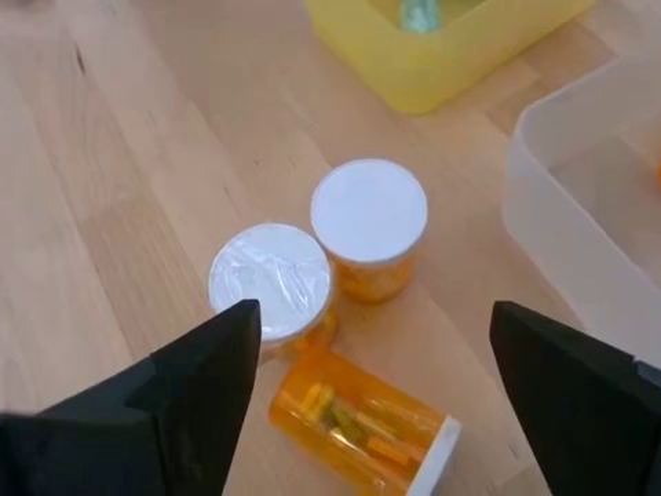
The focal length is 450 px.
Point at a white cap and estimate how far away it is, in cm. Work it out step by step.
Pixel: (371, 199)
Edges: (311, 211), (427, 211)
Span in the image = 427 - 311 = 116 px
Real span: about 4.4 cm
Distance = focal length * real span / span in the image = 450 * 4.4 / 116 = 17.1 cm
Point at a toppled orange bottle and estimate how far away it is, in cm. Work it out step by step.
Pixel: (376, 434)
Edges: (281, 387), (440, 473)
Span in the image = sqrt((440 - 281)^2 + (473 - 387)^2) = 181 px
Real span: about 7.0 cm
Distance = focal length * real span / span in the image = 450 * 7.0 / 181 = 17.4 cm
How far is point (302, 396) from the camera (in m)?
0.183
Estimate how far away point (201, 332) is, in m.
0.088
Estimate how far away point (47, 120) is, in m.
0.289
